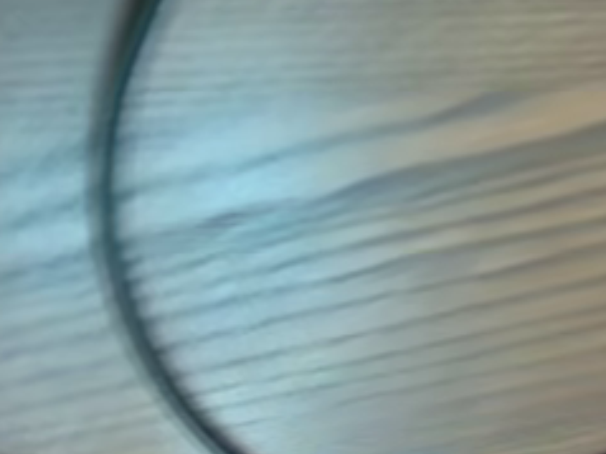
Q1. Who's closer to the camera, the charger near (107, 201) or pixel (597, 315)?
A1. The charger near (107, 201).

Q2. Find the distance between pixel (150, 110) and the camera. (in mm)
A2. 155 mm.

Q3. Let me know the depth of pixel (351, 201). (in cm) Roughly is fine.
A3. 18 cm.

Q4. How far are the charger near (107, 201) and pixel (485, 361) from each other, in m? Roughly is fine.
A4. 0.11 m.

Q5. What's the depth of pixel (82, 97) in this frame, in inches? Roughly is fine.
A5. 6 in.

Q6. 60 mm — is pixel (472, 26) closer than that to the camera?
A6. No.

